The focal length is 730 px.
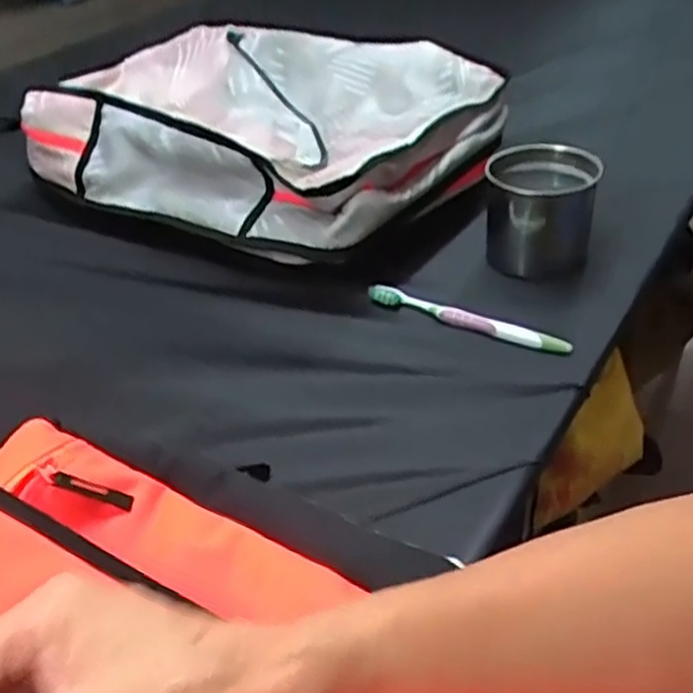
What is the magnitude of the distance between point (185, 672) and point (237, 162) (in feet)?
1.83

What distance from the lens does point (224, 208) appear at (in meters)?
0.71

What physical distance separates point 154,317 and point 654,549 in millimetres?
498

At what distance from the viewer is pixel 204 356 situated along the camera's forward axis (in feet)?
2.08

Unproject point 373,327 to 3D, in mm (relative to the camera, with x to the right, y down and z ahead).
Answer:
(24, -16, 640)

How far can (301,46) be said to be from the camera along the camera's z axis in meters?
0.95

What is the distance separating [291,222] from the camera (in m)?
0.67

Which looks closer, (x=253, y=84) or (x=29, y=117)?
(x=29, y=117)

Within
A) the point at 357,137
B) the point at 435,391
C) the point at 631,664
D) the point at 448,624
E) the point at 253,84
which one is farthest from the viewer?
the point at 253,84

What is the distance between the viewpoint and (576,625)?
289 millimetres

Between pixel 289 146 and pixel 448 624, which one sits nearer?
pixel 448 624

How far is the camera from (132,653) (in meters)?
0.24

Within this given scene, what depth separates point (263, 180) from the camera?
0.71 m

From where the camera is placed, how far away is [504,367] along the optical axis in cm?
59.8

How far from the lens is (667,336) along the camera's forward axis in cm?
114.3

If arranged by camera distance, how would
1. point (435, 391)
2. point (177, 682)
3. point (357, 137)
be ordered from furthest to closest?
1. point (357, 137)
2. point (435, 391)
3. point (177, 682)

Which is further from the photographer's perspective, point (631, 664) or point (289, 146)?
point (289, 146)

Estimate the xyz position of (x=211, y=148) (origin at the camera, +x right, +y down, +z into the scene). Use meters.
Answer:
(-0.132, -0.193, 0.716)

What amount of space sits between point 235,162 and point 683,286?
0.70 meters

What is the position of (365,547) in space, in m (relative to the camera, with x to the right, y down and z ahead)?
(0.011, 0.115, 0.417)

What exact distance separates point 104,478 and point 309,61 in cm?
66.3

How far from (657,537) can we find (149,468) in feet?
0.96

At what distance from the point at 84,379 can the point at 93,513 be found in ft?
0.81
